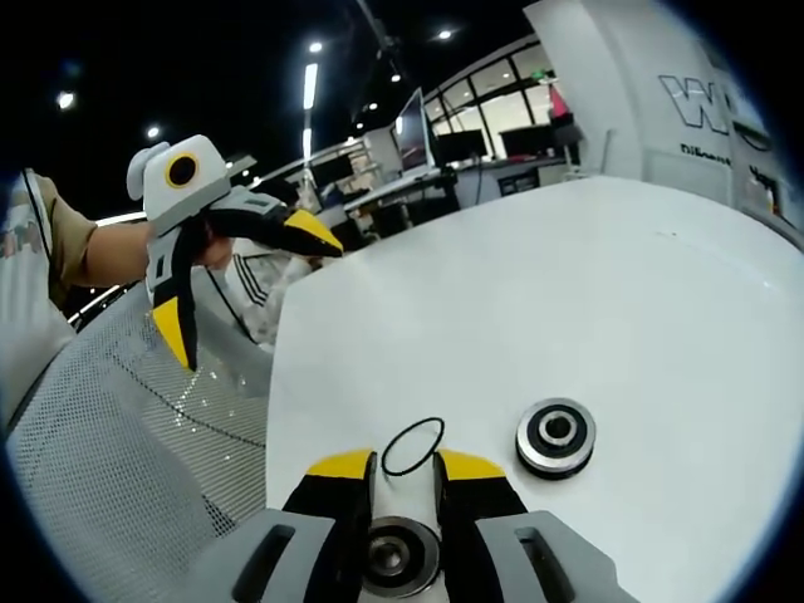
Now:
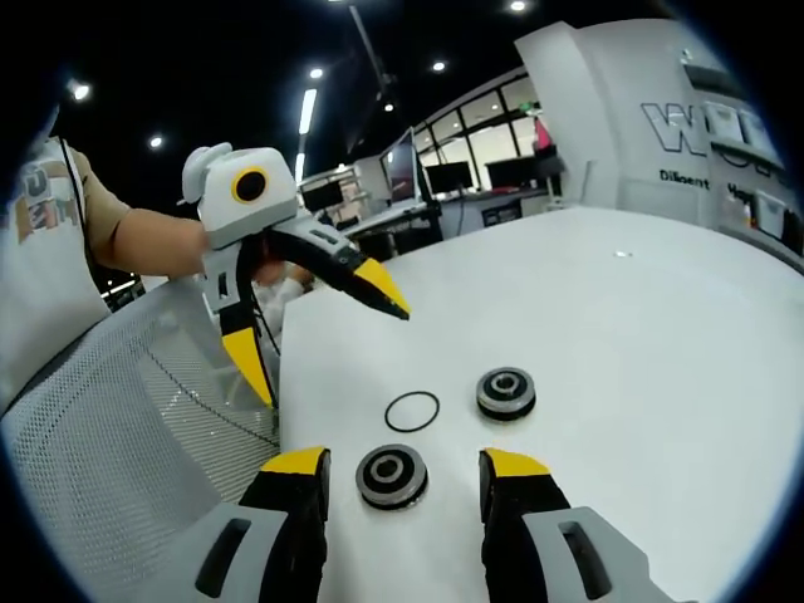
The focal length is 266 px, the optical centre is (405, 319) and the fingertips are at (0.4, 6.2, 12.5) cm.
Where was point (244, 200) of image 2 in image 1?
[177, 185]
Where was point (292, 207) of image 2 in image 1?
[225, 185]
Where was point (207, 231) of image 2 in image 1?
[150, 221]
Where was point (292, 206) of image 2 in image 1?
[225, 183]
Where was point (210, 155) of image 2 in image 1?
[155, 151]
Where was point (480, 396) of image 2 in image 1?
[520, 441]
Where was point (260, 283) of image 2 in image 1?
[211, 266]
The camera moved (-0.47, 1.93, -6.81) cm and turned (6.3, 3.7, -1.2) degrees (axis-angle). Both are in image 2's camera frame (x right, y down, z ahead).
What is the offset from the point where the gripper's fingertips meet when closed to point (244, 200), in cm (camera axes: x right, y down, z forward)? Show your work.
Same point in image 1: (177, 185)
Lens distortion: too large to triangulate
Depth by eye ~ 14.9 cm
Right of the camera ~ -11.4 cm
Down from the camera ~ -8.4 cm
Offset = (right, down, depth) - fingertips = (-11.4, -8.4, 14.9) - (0.4, 6.2, 12.5) = (-11.8, -14.6, 2.4) cm
Would closing now pinch that exact spot? no
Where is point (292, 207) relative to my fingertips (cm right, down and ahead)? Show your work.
Same point in image 1: (225, 185)
Lens distortion: too large to triangulate
Depth by eye ~ 18.4 cm
Right of the camera ~ -9.0 cm
Down from the camera ~ -8.9 cm
Offset = (right, down, depth) - fingertips = (-9.0, -8.9, 18.4) - (0.4, 6.2, 12.5) = (-9.4, -15.1, 5.9) cm
Would closing now pinch that exact spot? no
